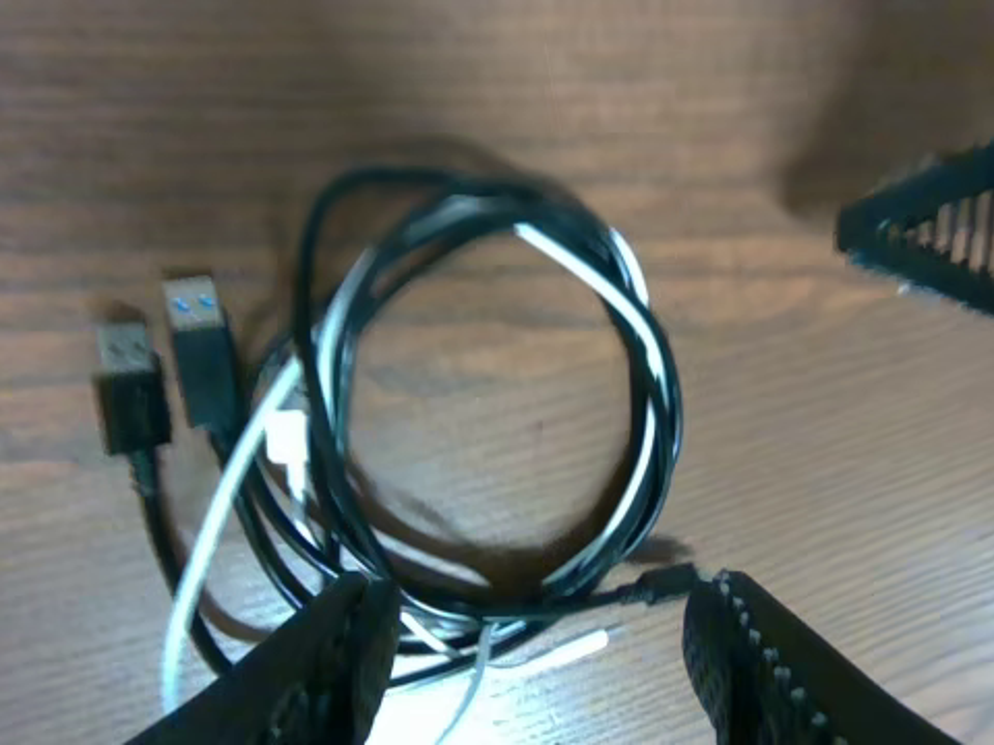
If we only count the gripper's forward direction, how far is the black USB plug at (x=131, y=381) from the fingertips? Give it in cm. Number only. 8.7
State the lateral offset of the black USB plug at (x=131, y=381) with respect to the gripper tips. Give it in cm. left 11.0
